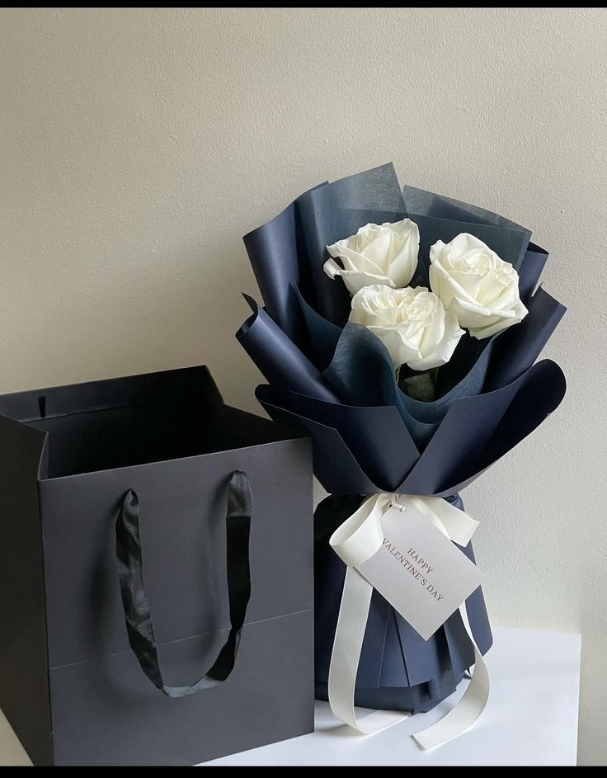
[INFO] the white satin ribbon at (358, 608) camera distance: 105.7 cm
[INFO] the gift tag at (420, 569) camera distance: 105.0 cm
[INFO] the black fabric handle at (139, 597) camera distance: 96.0 cm
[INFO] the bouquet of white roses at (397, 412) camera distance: 100.5 cm
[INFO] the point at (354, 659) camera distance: 105.1 cm
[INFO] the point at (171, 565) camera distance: 98.2 cm
